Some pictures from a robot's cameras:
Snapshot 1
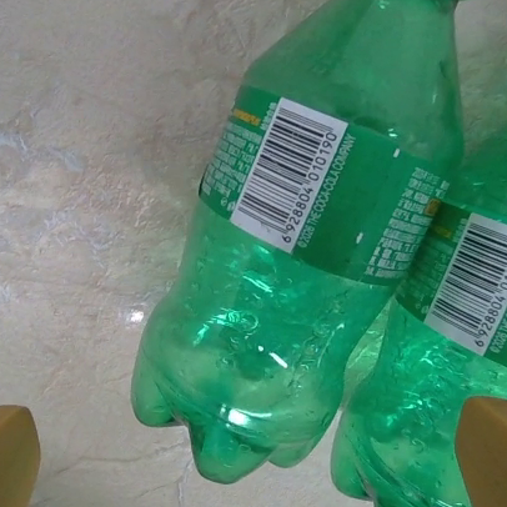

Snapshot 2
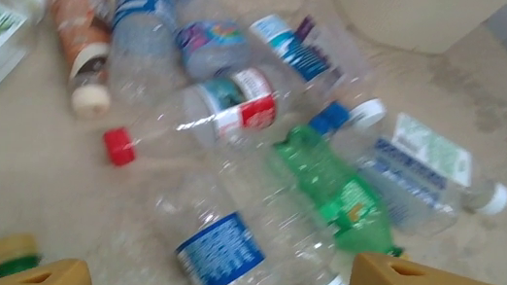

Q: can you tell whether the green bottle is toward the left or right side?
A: Left
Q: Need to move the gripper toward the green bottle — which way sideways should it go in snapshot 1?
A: Right
